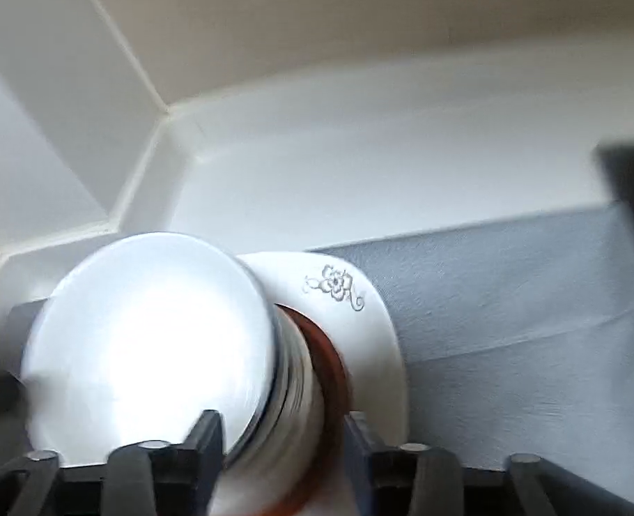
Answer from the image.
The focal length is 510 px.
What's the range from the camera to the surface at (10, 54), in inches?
Around 11.7 inches.
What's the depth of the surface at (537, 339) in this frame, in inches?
10.6 inches from the camera.
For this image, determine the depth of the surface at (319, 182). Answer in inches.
16.4 inches from the camera.
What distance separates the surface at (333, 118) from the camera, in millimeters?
Roughly 454 millimeters.
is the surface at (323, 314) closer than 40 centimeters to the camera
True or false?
True.
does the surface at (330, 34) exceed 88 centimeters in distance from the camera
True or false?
False.
